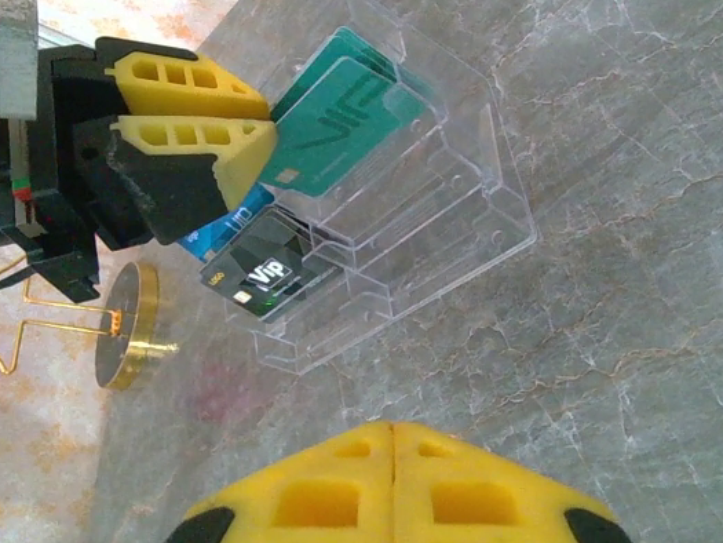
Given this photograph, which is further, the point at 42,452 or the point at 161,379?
the point at 42,452

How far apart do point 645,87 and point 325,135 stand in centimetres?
14.0

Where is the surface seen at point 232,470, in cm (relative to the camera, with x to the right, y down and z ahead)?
(-9.5, 14.7, 41.1)

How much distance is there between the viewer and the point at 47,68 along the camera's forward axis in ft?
0.67

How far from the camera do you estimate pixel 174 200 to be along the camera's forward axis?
0.22 meters

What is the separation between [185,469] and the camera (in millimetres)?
477

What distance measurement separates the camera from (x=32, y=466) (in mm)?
709

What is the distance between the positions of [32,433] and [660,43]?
2.613ft

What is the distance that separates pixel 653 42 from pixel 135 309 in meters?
0.58

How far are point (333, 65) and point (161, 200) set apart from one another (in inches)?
3.47

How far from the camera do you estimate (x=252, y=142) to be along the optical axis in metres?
0.22

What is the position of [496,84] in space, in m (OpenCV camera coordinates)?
(0.072, -0.100, 0.280)

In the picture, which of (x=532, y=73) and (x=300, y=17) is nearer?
(x=532, y=73)

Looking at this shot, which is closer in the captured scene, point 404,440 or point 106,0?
point 404,440

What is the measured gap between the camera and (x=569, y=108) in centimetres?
24.0

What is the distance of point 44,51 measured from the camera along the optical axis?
0.684ft

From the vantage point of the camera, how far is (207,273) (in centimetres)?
33.6

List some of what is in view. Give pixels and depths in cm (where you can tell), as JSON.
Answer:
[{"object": "tray", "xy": [448, 217], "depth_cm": 28.6}, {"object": "blue card", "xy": [221, 226]}, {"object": "dark VIP card", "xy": [262, 281], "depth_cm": 33.2}]
